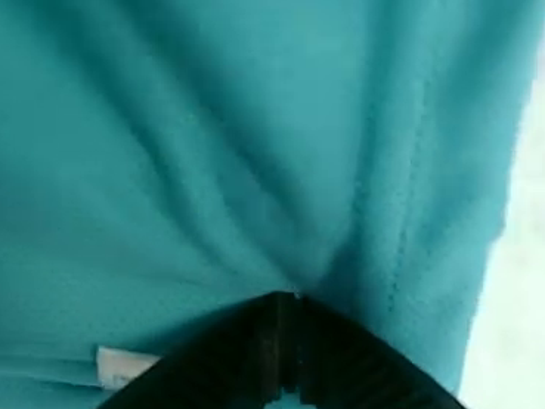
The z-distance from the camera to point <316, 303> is 12.9cm.
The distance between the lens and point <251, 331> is 12.1cm.
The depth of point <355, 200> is 12.2cm.
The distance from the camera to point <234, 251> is 12.9cm.
